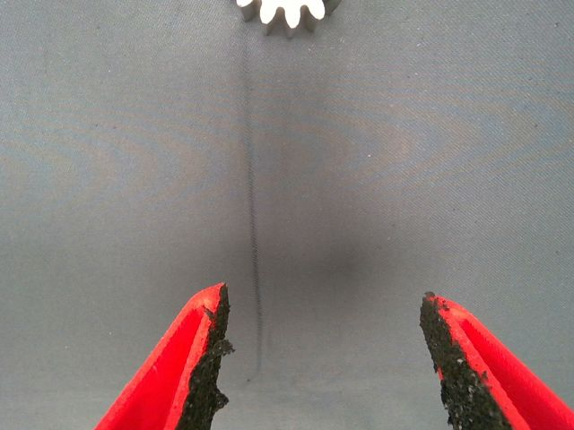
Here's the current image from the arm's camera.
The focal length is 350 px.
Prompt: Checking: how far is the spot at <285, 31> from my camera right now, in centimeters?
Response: 15.7

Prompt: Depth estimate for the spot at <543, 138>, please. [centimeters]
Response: 18.3

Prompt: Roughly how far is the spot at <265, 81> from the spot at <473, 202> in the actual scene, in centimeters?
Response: 12.9

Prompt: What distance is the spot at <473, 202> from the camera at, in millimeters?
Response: 193

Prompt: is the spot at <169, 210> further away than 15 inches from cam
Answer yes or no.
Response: no

